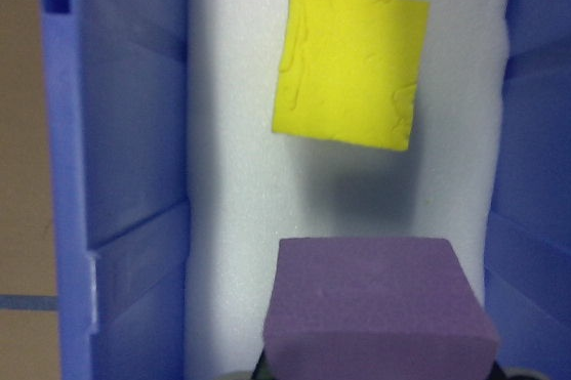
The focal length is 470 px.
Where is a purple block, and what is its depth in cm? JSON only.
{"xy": [379, 332], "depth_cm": 10.7}
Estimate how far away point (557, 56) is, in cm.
20.6
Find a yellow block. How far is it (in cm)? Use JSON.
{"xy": [354, 43], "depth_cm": 19.5}
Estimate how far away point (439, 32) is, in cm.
25.3
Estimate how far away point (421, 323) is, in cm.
11.0
